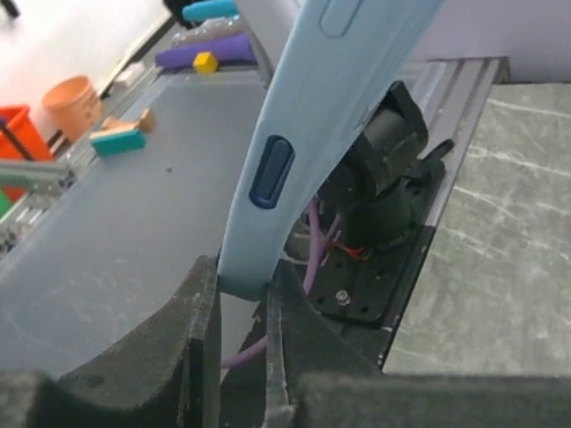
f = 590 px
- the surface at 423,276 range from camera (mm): 501
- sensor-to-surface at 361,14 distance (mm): 82
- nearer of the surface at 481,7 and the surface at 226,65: surface at 481,7
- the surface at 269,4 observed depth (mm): 398
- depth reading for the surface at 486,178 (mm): 560
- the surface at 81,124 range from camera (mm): 2522
